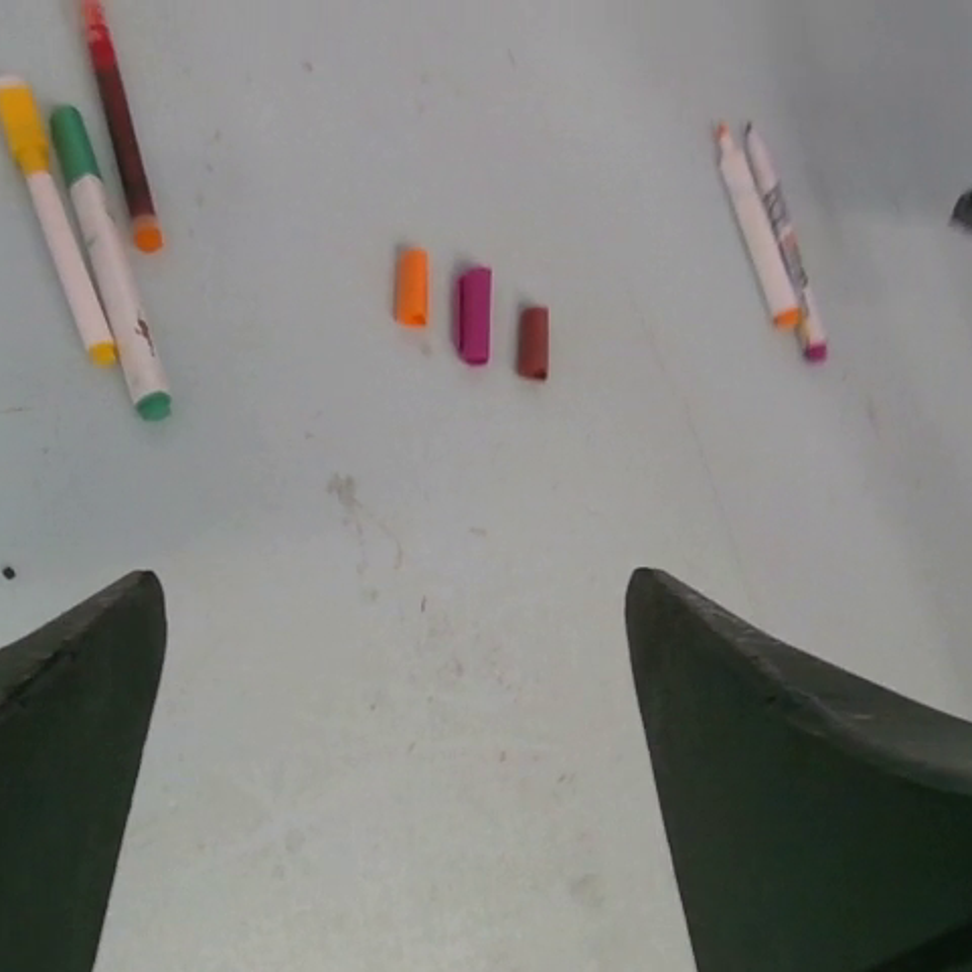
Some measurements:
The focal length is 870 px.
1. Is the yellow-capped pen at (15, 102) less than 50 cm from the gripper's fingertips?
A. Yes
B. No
A.
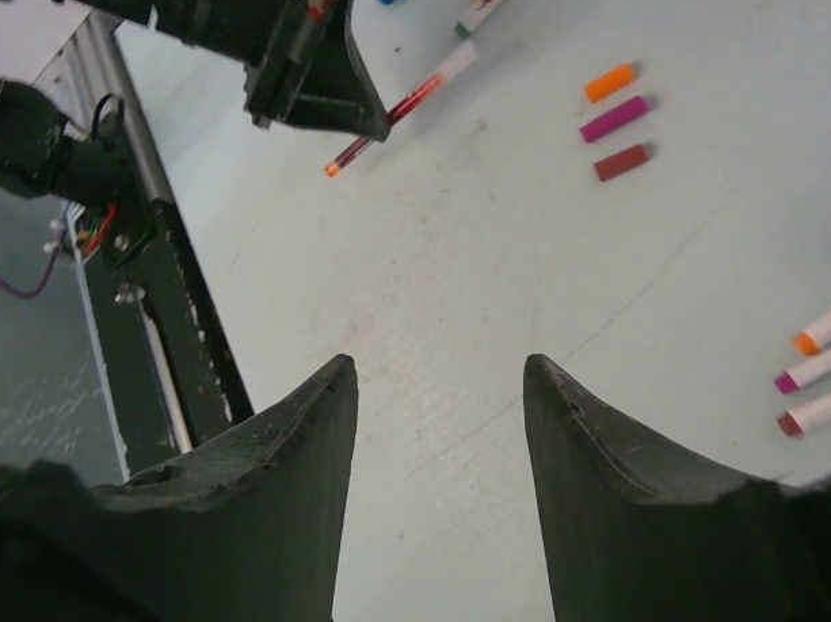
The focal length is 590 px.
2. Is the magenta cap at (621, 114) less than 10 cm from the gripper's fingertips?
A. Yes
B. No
B.
